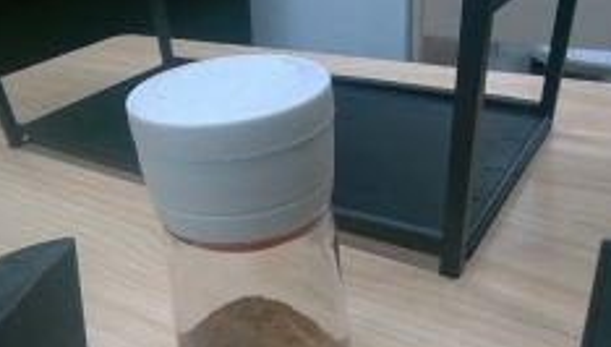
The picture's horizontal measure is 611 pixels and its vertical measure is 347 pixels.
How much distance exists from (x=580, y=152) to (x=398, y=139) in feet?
0.459

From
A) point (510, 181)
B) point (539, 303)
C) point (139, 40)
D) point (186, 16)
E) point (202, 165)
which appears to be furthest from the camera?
point (186, 16)

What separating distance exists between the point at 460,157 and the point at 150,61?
0.581 metres

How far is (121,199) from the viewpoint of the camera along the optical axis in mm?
428

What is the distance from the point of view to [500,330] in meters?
0.282

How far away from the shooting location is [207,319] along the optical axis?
0.189m

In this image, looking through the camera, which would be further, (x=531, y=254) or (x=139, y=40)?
(x=139, y=40)

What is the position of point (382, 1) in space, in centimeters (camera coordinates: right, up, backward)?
(24.6, 55.2, -189.9)

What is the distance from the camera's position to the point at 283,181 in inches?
6.40

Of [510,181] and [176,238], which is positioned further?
[510,181]

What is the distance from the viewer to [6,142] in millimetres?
548

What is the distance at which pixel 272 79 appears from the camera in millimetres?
174

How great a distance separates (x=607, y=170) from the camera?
1.377 ft

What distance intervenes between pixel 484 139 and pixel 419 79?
19.8 cm

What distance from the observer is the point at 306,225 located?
177mm

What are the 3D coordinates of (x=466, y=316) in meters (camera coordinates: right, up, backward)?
(0.083, -0.074, -0.292)

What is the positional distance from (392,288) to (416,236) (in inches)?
1.44

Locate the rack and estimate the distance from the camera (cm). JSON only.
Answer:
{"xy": [434, 134], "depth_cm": 45.6}
